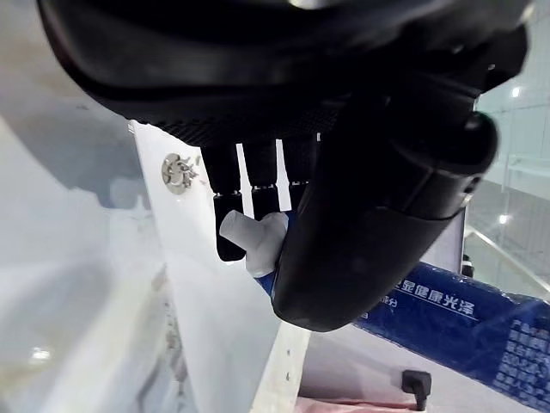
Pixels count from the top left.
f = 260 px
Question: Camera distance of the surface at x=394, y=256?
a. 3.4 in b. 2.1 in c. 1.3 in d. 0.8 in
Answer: b

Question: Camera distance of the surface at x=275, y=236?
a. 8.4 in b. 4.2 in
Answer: b

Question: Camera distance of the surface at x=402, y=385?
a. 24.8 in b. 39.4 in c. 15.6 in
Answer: a

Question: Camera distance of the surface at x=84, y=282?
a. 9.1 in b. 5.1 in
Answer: b

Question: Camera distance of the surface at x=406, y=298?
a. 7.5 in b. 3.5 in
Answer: b

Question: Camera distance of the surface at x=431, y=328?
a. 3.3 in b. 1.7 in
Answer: a

